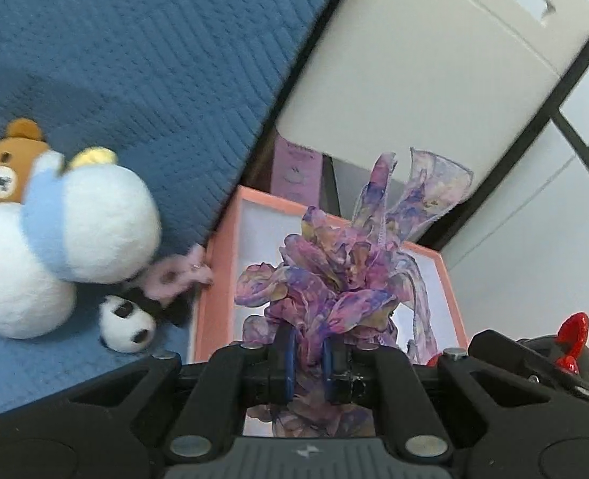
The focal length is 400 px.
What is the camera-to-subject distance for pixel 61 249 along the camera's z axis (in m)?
0.29

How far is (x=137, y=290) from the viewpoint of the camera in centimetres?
38.7

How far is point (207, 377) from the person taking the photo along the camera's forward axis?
0.09m

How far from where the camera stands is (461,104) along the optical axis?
42.8 cm

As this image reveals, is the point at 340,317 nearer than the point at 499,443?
No

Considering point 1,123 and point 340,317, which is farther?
point 1,123

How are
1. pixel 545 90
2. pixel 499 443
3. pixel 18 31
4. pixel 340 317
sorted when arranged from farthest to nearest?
pixel 545 90
pixel 18 31
pixel 340 317
pixel 499 443

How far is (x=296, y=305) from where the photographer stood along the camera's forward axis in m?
0.13

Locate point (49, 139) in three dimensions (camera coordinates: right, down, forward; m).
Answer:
(-0.282, -0.117, 0.390)

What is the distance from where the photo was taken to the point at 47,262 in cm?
29.7

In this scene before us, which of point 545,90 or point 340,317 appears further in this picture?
point 545,90

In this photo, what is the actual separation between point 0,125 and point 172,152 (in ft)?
0.74

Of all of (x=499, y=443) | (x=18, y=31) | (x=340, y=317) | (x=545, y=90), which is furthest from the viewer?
(x=545, y=90)

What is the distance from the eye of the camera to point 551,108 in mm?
424

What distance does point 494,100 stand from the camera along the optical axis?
1.387 ft

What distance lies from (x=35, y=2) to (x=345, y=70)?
341 millimetres

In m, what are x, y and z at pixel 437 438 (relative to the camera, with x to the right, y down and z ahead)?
(0.026, 0.036, 0.063)

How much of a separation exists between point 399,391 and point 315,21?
367 mm

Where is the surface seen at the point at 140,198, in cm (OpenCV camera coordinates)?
(-12.8, -3.5, 31.7)

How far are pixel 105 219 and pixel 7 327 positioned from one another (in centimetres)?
15.4

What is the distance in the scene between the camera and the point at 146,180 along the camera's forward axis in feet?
1.40

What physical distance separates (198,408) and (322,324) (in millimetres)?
61

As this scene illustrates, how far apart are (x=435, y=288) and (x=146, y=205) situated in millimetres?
341
